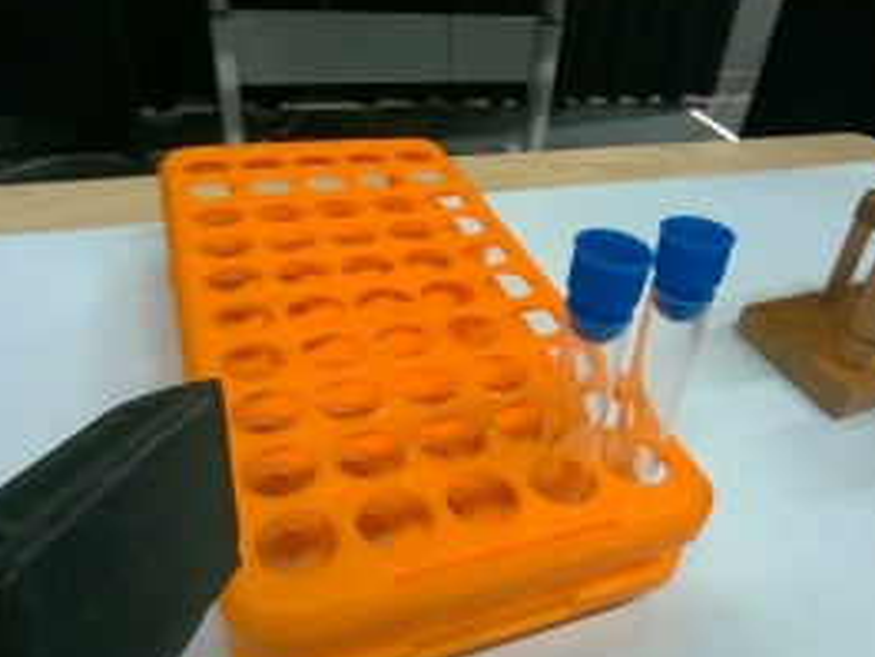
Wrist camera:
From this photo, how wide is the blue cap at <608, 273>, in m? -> 0.015 meters
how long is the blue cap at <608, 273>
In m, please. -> 0.022 meters
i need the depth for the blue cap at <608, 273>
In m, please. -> 0.139 meters
